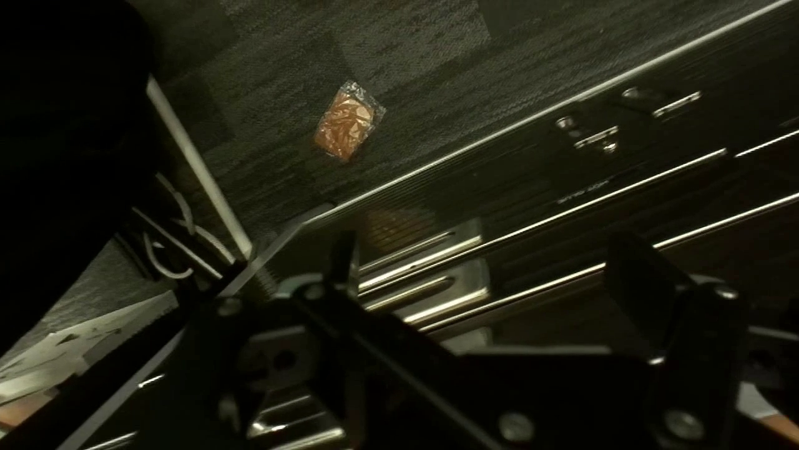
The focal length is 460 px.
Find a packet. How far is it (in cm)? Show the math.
Pixel: (348, 122)
Edges: (324, 150), (368, 94)
Apparent size = √((368 - 324)² + (150 - 94)²) = 71 px
Real size ≈ 18.7 cm
Depth = focal length · real size / apparent size = 460 · 18.7 / 71 = 121.2 cm
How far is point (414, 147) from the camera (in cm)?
117.8
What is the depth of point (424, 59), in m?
1.104
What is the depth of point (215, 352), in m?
0.091
